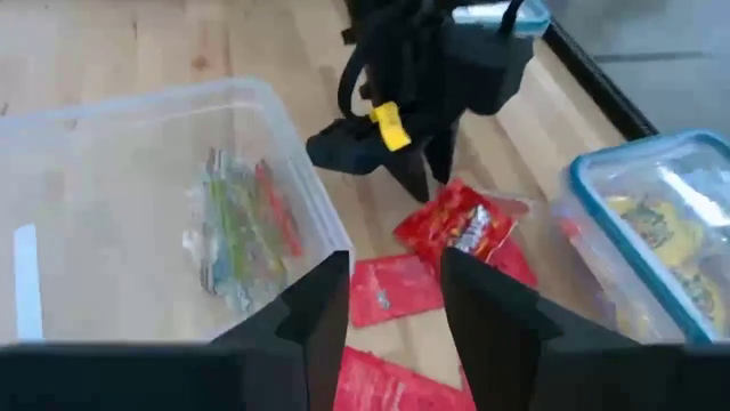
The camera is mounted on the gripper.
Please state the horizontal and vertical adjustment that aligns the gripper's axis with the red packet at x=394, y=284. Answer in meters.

0.010 meters to the right / 0.091 meters down.

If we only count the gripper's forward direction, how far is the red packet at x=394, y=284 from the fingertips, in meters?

0.136 meters.

